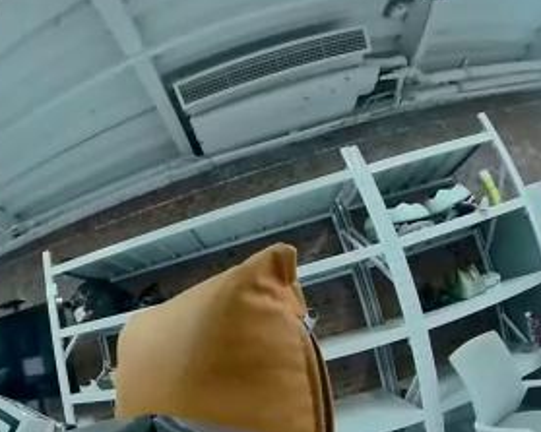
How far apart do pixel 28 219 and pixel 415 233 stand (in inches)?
132.66

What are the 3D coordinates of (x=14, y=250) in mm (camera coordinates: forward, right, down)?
(2225, -2550, 255)

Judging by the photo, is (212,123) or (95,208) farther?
(95,208)

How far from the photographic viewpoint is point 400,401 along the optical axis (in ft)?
4.937

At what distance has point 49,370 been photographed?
1.442 m

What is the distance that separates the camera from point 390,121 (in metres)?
2.634

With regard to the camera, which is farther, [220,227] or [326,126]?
[326,126]

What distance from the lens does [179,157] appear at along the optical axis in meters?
2.377

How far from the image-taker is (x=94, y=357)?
6.022 ft

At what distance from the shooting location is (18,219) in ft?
7.752

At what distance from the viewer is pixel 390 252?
155.2 centimetres

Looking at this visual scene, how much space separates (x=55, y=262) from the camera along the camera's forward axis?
2.180 metres

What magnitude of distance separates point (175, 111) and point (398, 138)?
1784 millimetres

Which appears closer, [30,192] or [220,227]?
[220,227]

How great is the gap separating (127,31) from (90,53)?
330 mm

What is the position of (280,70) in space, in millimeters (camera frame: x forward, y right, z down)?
(1858, 96, -892)

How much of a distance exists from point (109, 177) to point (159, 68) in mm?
1257

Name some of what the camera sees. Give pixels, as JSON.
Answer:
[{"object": "pillow", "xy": [216, 349]}]
